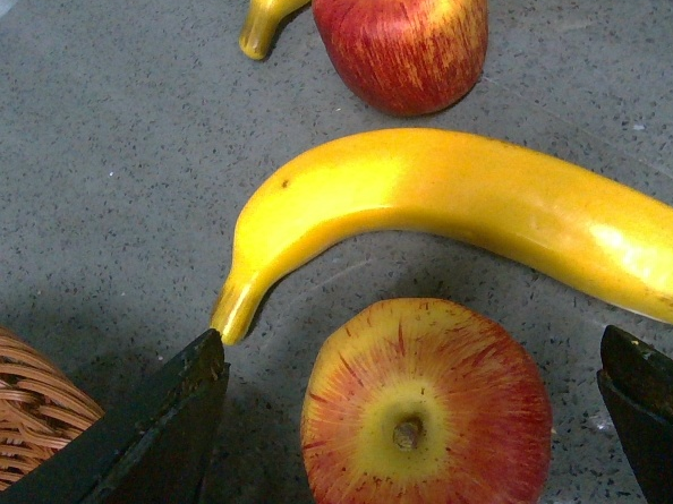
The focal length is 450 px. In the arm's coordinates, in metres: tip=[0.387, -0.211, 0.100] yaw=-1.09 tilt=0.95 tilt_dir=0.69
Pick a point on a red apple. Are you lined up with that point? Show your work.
Red apple: at (424, 413)
Spot straight below the gripper: (409, 341)
Offset right in the image ≈ 0.002 m
Offset up in the image ≈ -0.017 m
Image right, in the arm's axes = (cos(yaw), sin(yaw)) = (cos(-1.09), sin(-1.09)) = (0.462, -0.887)
Image up, in the arm's axes = (-sin(yaw), cos(yaw)) = (0.887, 0.462)
Move = offset right × image right + offset up × image up = 0.002 × (0.462, -0.887) + (-0.017) × (0.887, 0.462) = (-0.014, -0.010) m
Goal = tip + move = (0.387, -0.211) + (-0.014, -0.010) = (0.373, -0.221) m
Distance to move = √((-0.014)² + (-0.010)²) = 0.017 m
Lined up (within 0.02 m)? 0.017 < 0.02, so yes
